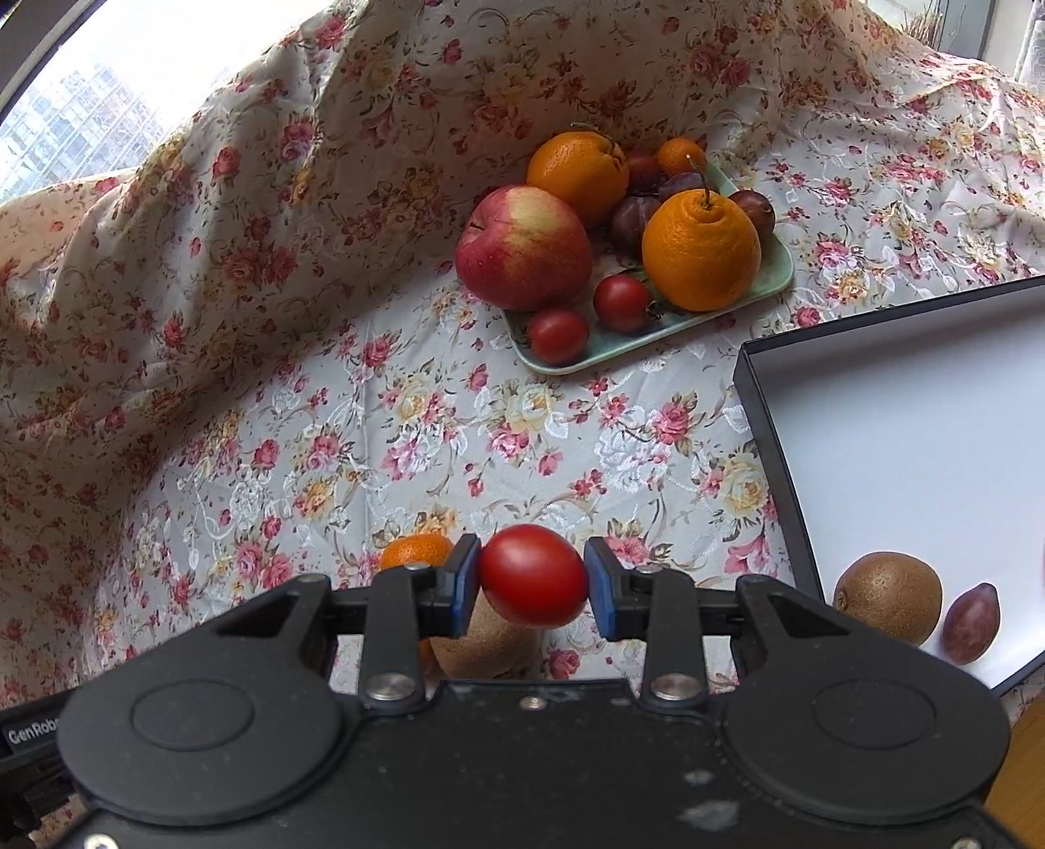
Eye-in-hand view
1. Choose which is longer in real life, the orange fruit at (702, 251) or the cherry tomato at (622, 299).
orange fruit
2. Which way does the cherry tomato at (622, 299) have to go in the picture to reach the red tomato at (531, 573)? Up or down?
down
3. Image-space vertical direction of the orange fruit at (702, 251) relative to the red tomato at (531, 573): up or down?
up
